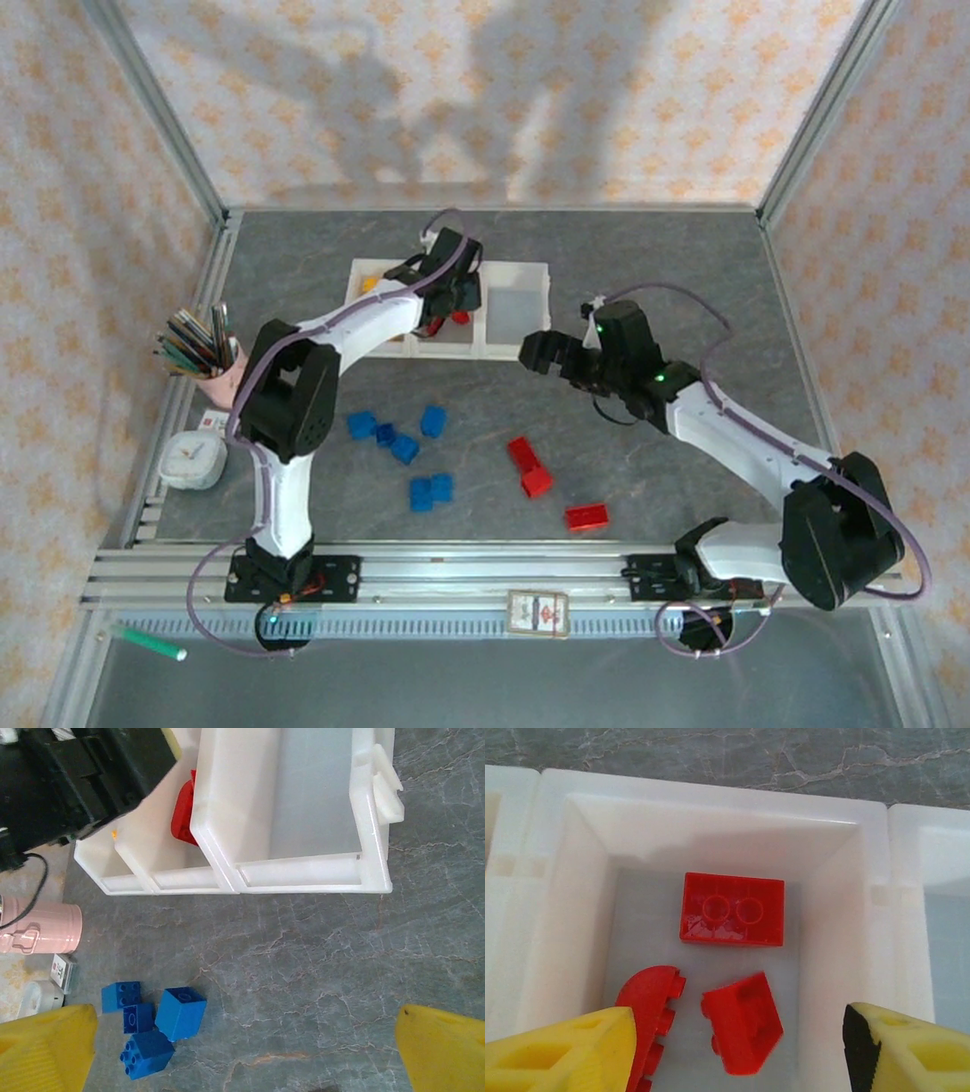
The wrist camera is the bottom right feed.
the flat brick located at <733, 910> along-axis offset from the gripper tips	7.4 cm
